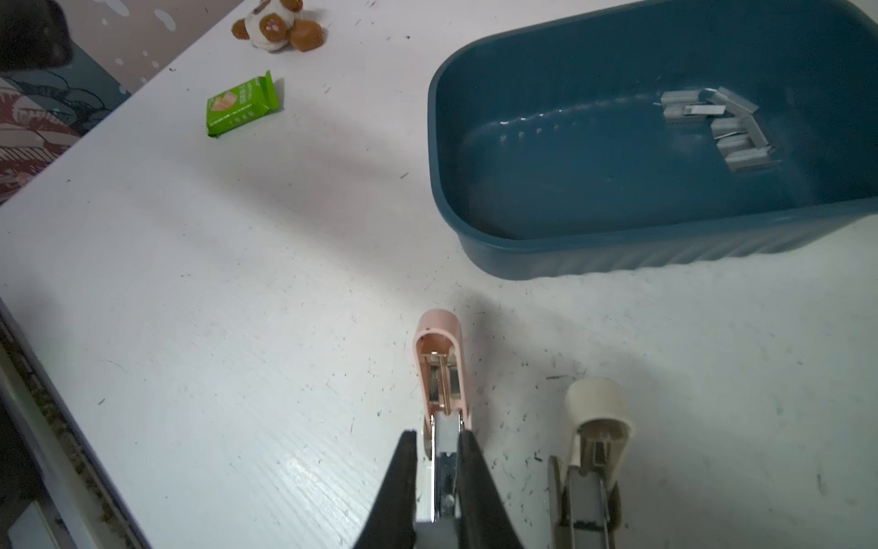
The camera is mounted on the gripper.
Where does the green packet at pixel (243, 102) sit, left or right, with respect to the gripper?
The green packet at pixel (243, 102)? left.
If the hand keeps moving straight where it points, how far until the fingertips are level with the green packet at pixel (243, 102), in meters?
0.310 meters forward.
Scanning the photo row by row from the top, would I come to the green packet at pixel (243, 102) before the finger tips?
Yes.
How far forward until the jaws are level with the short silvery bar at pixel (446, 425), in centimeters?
Roughly 4.2 centimeters ahead of the tips.
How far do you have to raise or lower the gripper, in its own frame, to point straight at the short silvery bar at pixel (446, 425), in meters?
Move 0.046 meters down.
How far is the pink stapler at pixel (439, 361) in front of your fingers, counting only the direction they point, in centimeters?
5.3 centimeters forward.
